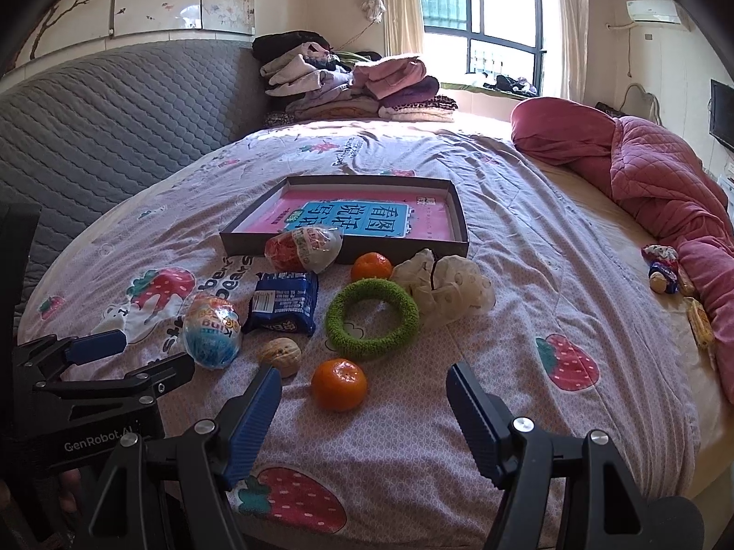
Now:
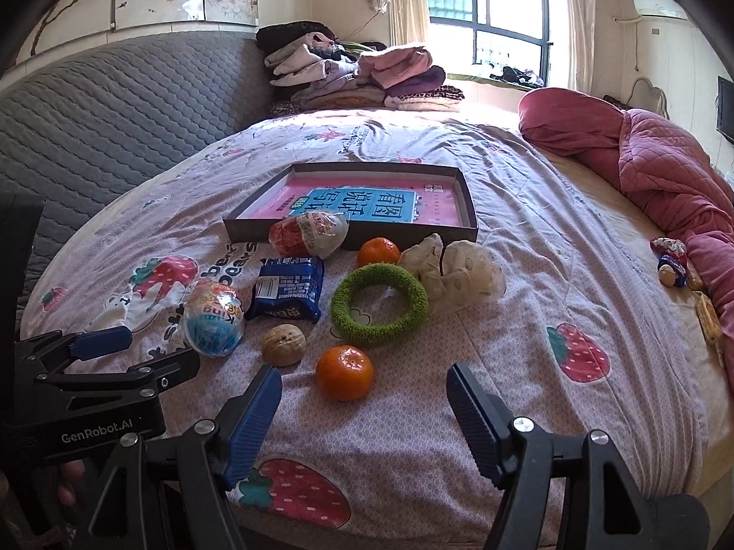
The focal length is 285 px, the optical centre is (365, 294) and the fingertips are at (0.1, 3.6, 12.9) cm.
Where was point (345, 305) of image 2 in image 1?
[339, 319]
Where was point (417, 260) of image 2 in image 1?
[408, 274]
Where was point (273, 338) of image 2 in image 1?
[270, 352]
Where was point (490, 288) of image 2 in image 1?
[480, 301]
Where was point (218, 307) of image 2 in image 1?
[216, 321]
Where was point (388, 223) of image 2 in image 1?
[381, 237]
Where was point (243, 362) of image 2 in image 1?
[241, 374]
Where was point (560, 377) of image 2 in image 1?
[548, 386]
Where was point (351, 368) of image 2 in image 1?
[345, 380]
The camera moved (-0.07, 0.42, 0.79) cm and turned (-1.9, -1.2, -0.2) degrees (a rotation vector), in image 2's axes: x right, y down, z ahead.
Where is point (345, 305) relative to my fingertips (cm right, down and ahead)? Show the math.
In image 1: (339, 319)
Lens distortion: small
Corrected for the turn = (339, 319) rotated by (1.9, 1.2, 0.2) degrees = (345, 309)
Disparity in y = 309 − 305 = 4 px, too small to triangulate
Estimated depth ≈ 22.8 cm
Right of the camera = (x − centre x) × depth ÷ focal length = (345 − 365) × 22.8 ÷ 285 = -1.6 cm
Down from the camera = (y − centre y) × depth ÷ focal length = (305 − 294) × 22.8 ÷ 285 = 0.9 cm
From the fingertips = (right, down, depth) − fingertips = (-1.6, 0.9, 22.8) − (0.1, 3.6, 12.9) = (-1.7, -2.7, 9.9) cm
Would closing now pinch that exact spot? no
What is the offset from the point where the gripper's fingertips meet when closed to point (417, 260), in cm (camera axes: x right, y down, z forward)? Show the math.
In image 1: (408, 274)
Lens distortion: small
Corrected for the turn = (408, 274) rotated by (1.9, 1.2, 0.2) degrees = (414, 265)
Disparity in y = 265 − 260 = 5 px, too small to triangulate
Estimated depth ≈ 23.8 cm
Right of the camera = (x − centre x) × depth ÷ focal length = (417 − 365) × 23.8 ÷ 285 = 4.3 cm
Down from the camera = (y − centre y) × depth ÷ focal length = (260 − 294) × 23.8 ÷ 285 = -2.8 cm
From the fingertips = (right, down, depth) − fingertips = (4.3, -2.8, 23.8) − (0.1, 3.6, 12.9) = (4.2, -6.4, 10.9) cm
Would closing now pinch that exact spot? no
